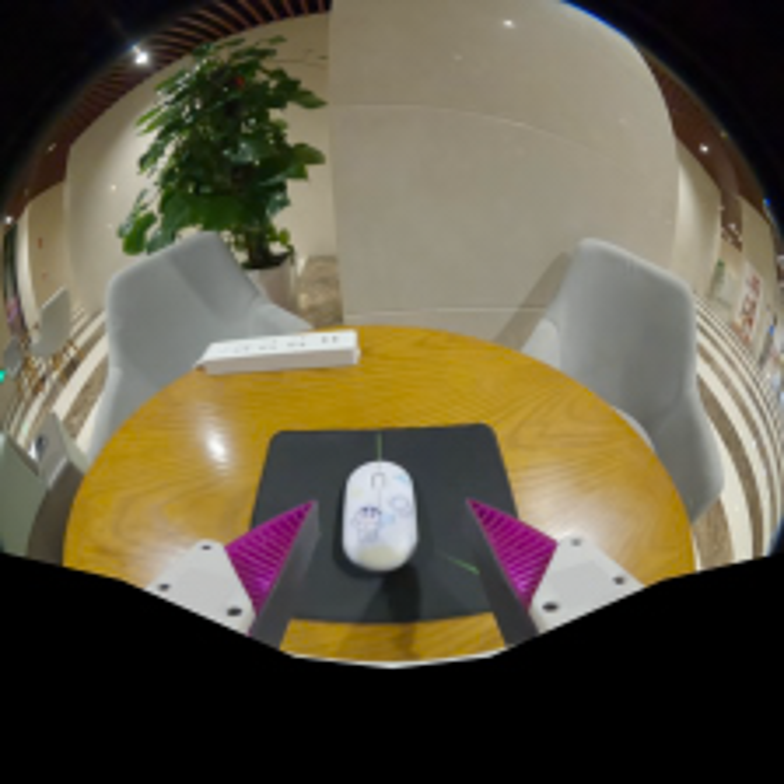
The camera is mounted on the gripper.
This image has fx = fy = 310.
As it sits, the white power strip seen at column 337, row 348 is 0.032 metres tall.
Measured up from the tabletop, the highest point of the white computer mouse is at 0.032 metres.
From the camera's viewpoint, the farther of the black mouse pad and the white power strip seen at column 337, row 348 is the white power strip.
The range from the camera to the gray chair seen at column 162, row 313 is 0.762 metres.
